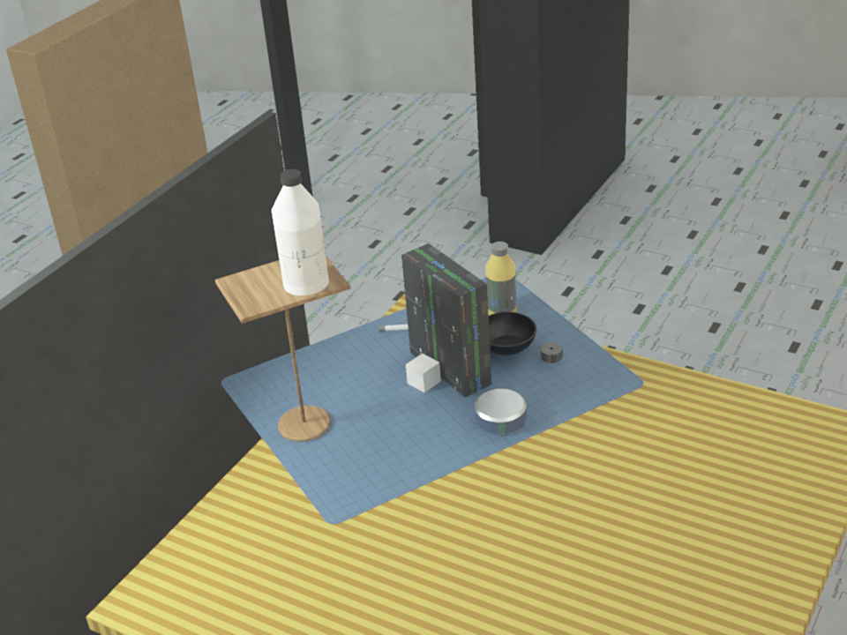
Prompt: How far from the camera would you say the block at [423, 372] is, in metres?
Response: 2.12 m

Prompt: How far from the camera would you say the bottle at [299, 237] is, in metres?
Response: 1.83 m

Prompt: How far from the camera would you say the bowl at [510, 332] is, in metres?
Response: 2.25 m

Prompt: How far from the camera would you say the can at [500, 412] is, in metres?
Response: 2.03 m

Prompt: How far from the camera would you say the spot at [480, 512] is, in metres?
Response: 1.89 m

